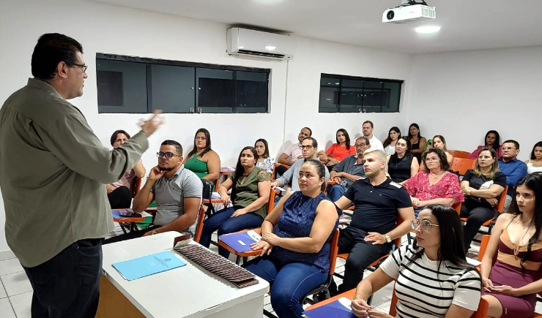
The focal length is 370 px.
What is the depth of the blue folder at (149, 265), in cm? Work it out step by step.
Endpoints: (118, 273), (180, 258)
True span ≈ 29.2 cm
Apparent span = √((180 - 118)² + (273 - 258)²) = 64 px
Distance from the camera = focal length · true span / apparent span = 370 · 29.2 / 64 = 168.8 cm
